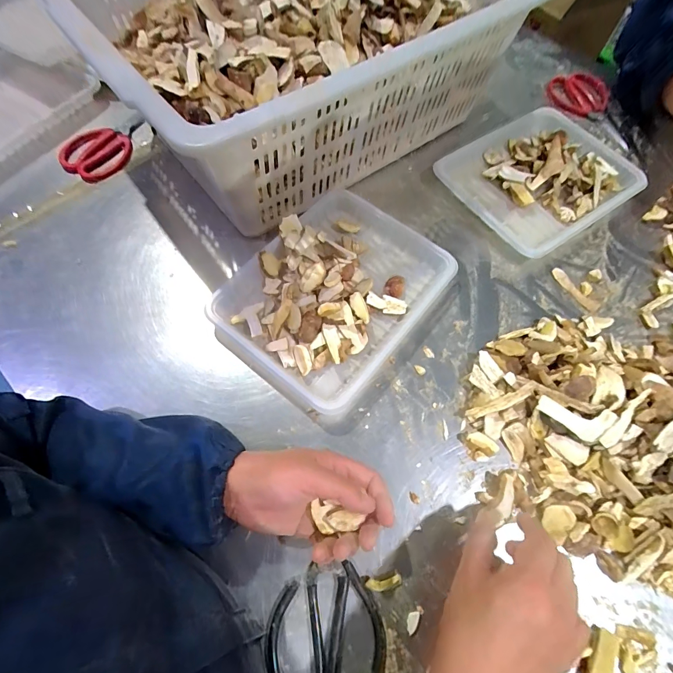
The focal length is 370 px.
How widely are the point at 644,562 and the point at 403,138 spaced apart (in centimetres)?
56.3

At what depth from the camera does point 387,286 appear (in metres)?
0.46

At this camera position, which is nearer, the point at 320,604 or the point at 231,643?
the point at 231,643

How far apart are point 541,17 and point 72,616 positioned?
2.11m

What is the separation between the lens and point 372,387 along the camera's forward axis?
1.370ft

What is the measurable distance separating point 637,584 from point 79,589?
17.91 inches

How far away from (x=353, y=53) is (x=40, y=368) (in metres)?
0.54

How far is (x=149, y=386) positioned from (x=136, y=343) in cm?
5.9

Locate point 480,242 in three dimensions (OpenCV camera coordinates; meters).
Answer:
(0.201, -0.131, 0.512)

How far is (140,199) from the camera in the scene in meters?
0.52

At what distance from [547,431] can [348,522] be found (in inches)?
8.81

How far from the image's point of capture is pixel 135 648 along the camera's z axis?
184mm

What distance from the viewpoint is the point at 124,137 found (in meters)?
0.57

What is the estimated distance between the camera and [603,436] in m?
0.36

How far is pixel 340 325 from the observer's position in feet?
1.38

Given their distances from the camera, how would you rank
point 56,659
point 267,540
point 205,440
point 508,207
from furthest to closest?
point 508,207, point 267,540, point 205,440, point 56,659

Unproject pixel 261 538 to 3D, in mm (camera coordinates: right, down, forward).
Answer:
(-71, 192, 349)

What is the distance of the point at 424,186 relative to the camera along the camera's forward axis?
1.793ft

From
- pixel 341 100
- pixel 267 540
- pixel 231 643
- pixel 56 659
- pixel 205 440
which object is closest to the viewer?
pixel 56 659

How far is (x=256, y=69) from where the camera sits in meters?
0.41

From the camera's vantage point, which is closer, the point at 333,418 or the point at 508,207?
the point at 333,418

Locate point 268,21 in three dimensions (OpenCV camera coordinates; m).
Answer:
(-0.085, -0.393, 0.459)

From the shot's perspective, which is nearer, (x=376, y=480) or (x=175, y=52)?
(x=376, y=480)
